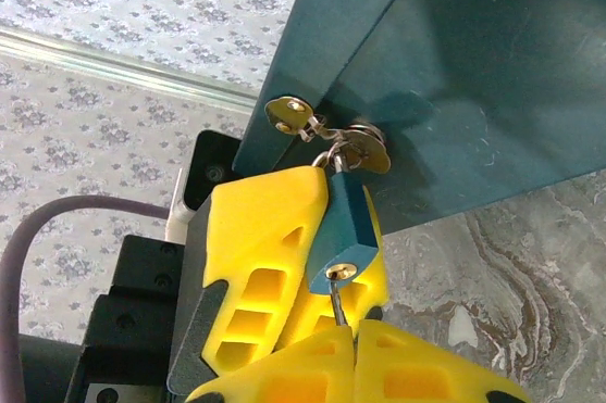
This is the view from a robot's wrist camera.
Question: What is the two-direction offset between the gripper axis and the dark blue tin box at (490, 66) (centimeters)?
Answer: right 2.5, up 5.8

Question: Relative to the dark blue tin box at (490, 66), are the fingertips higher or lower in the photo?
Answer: lower

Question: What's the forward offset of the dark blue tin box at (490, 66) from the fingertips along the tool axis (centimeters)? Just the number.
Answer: 1.2

